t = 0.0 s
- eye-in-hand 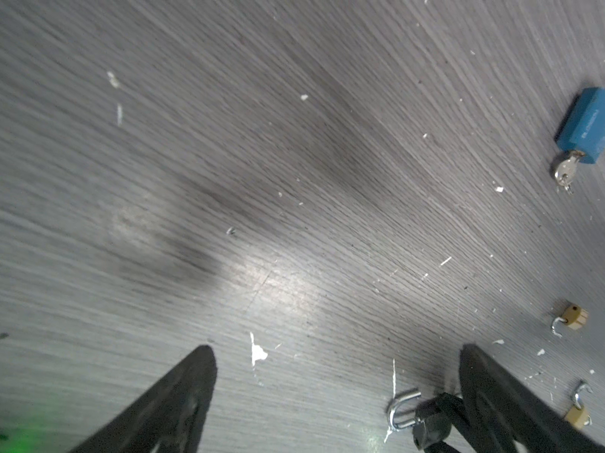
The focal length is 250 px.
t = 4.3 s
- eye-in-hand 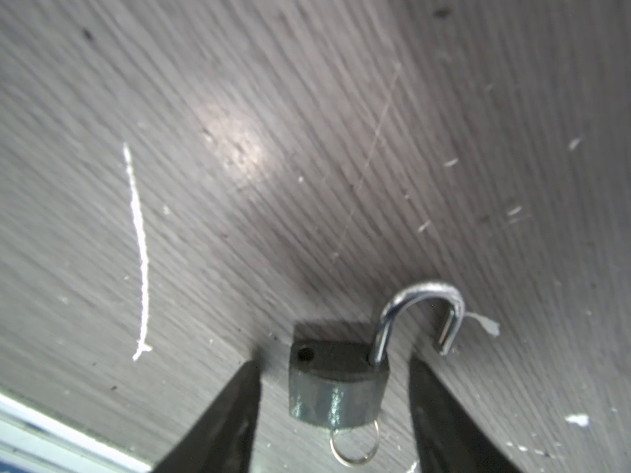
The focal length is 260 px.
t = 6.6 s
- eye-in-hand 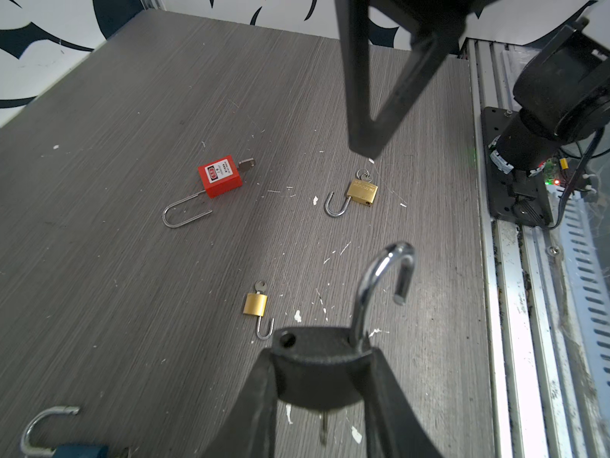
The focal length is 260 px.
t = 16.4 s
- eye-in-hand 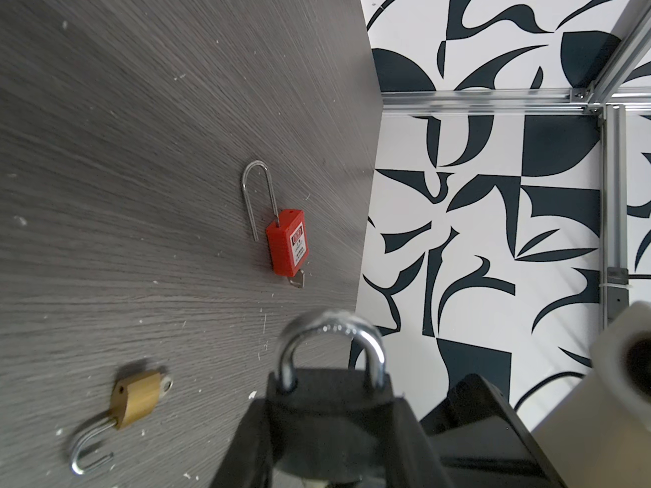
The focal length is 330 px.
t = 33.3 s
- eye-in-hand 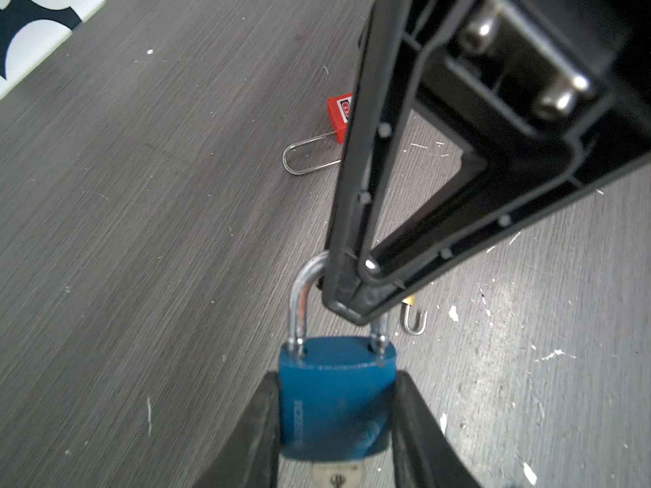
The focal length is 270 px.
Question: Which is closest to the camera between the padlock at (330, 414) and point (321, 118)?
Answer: padlock at (330, 414)

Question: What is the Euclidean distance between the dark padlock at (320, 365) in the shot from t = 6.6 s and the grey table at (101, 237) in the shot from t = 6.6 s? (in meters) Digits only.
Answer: 0.346

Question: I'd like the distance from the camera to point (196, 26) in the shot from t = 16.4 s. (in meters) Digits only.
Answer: 0.187

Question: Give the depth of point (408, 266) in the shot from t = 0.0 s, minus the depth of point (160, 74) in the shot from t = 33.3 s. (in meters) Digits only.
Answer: -0.159

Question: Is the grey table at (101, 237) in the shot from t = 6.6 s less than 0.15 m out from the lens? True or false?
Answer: False

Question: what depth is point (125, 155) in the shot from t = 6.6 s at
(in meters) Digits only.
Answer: 0.383

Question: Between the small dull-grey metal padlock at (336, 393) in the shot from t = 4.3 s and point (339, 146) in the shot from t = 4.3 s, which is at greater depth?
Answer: small dull-grey metal padlock at (336, 393) in the shot from t = 4.3 s

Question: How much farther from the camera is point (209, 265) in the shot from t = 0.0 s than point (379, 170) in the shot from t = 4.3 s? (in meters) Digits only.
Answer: 0.066

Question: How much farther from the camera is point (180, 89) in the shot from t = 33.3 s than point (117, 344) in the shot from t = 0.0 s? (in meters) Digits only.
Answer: 0.178

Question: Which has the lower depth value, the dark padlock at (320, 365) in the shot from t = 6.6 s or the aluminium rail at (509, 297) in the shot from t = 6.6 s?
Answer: dark padlock

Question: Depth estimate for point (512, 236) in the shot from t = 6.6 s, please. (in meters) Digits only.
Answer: 0.303

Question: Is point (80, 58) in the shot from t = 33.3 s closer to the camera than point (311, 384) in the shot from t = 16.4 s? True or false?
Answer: False

